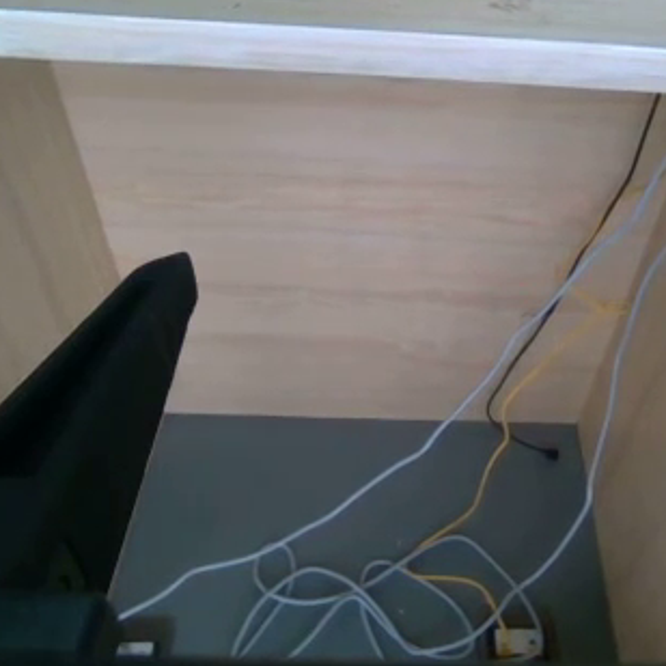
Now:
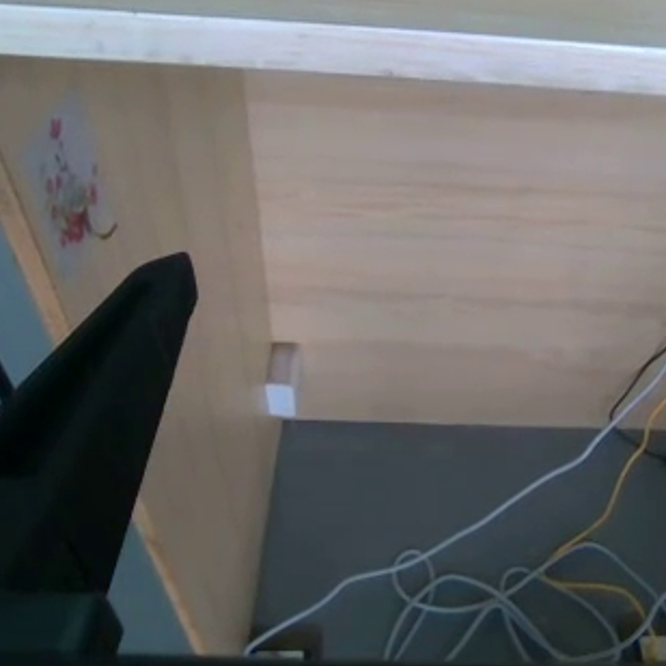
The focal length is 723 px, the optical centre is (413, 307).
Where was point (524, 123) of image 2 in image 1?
[335, 113]
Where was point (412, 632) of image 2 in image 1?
[265, 624]
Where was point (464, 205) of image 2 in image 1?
[294, 196]
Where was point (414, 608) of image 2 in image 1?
[270, 600]
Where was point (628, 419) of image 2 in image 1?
[501, 411]
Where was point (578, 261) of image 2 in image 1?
[421, 252]
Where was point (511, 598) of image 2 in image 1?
[369, 590]
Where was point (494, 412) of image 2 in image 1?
[373, 405]
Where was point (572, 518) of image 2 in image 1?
[441, 511]
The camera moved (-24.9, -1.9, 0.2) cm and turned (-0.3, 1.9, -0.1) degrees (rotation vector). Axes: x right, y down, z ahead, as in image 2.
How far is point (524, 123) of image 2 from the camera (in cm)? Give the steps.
Match in image 1: (335, 113)
Lens distortion: small
Corrected for the turn = (335, 113) rotated by (0.3, -1.9, 0.1) degrees = (311, 108)
Shift in x = 311 − 524 = -213 px
Pixels from centre = 311 − 413 = -102 px
Depth = (focal length × move right − pixels from centre × move ahead) / shift = (723 × (-24.9) − (-102) × 0.2) / (-213) = (-18002.7 − (-20.4)) / (-213) = -17982.3 / (-213) = 84.4 cm
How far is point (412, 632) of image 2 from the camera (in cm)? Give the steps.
Match in image 1: (265, 624)
Lens distortion: small
Corrected for the turn = (265, 624) rotated by (0.3, -1.9, 0.1) degrees = (240, 622)
Shift in x = 240 − 412 = -172 px
Pixels from centre = 240 − 413 = -173 px
Depth = (focal length × move right − pixels from centre × move ahead) / shift = (723 × (-24.9) − (-173) × 0.2) / (-172) = (-18002.7 − (-34.6)) / (-172) = -17968.1 / (-172) = 104.5 cm
